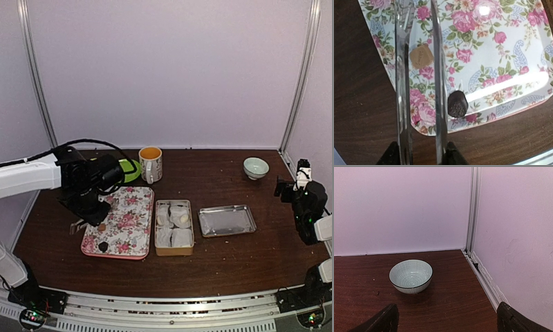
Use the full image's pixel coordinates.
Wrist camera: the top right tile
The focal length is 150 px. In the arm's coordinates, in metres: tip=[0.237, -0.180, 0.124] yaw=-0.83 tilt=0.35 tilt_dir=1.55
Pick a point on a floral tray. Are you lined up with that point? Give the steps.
Floral tray: pixel (507, 37)
Spot straight below the gripper: (444, 93)
Gap right in the picture ≈ 0.077 m
Gap up in the picture ≈ 0.076 m
Picture right, in the arm's axes = (cos(yaw), sin(yaw)) = (cos(-0.83), sin(-0.83)) = (0.675, -0.738)
Picture up, in the arm's axes = (-sin(yaw), cos(yaw)) = (0.738, 0.675)
Move = gap right · picture right + gap up · picture up = 0.077 · (0.675, -0.738) + 0.076 · (0.738, 0.675) = (0.108, -0.006) m
Target = tip + move = (0.237, -0.180) + (0.108, -0.006) = (0.345, -0.186) m
Length of the move = √(0.108² + (-0.006)²) = 0.108 m
Lined up (within 0.02 m)? 0.108 ≥ 0.02, so no
